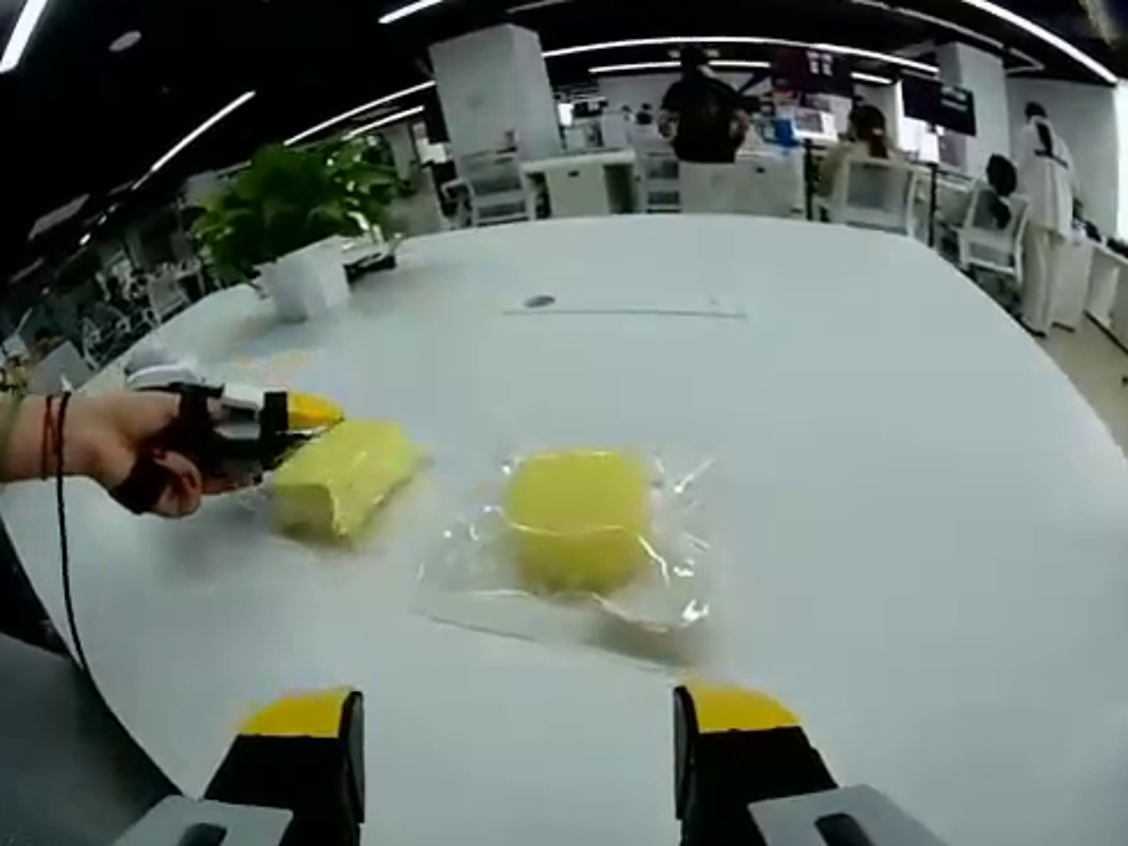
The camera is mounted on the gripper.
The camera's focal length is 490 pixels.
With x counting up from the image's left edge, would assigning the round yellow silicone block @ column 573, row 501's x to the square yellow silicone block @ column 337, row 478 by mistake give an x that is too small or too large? too large
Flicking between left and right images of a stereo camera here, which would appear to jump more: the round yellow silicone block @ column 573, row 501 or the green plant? the round yellow silicone block
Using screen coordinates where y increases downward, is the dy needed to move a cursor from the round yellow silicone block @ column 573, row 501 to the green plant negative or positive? negative
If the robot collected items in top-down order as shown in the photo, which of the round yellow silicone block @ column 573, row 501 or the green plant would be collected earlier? the green plant
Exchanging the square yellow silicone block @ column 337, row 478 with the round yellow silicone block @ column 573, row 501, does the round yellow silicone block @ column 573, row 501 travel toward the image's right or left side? left
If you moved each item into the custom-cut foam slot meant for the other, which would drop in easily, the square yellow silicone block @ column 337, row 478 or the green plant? the square yellow silicone block
